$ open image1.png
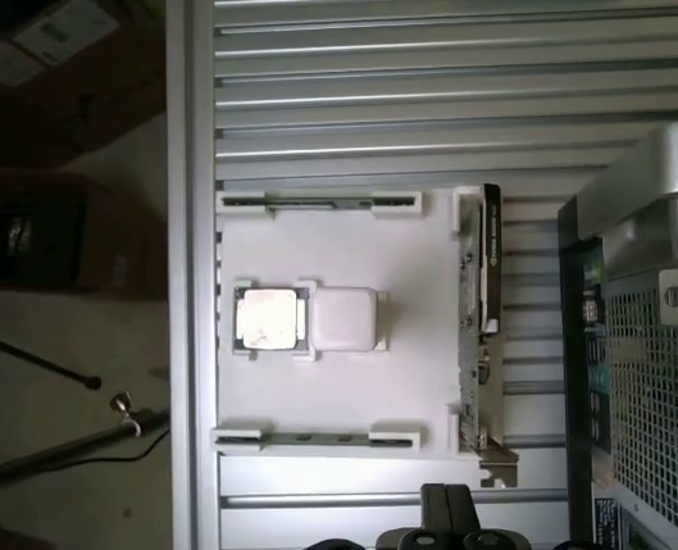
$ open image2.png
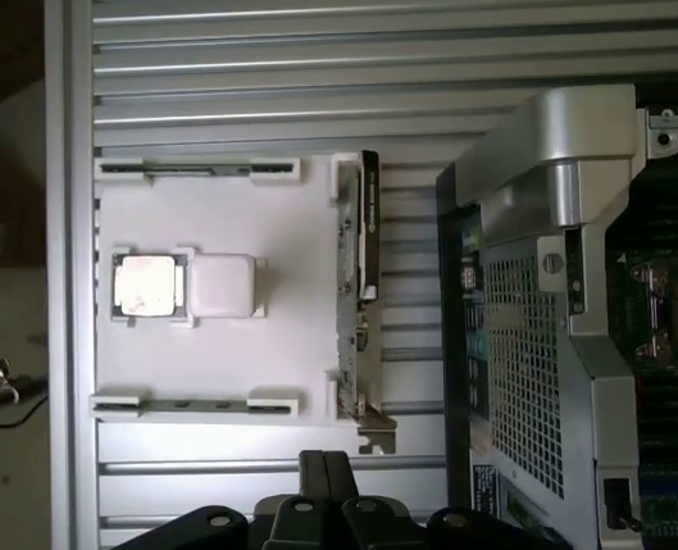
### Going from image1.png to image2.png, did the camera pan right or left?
Right

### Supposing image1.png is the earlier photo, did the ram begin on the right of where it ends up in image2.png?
Yes

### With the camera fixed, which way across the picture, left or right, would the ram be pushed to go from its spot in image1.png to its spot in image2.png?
Left

